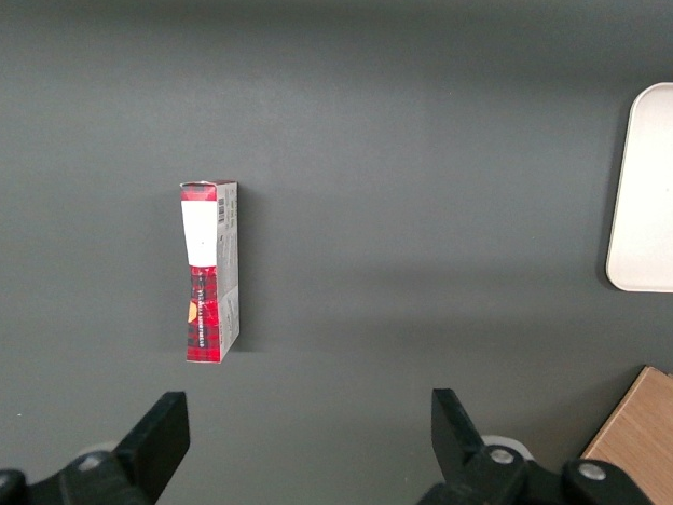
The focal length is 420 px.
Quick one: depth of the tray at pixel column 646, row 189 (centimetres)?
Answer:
53.0 centimetres
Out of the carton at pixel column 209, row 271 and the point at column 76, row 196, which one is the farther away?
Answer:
the point at column 76, row 196
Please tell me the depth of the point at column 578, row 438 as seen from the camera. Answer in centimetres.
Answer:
59.5 centimetres
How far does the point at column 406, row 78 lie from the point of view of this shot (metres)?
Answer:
0.506 metres
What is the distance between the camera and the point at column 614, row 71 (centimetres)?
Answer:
50.7 centimetres
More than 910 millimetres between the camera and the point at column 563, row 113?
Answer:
no
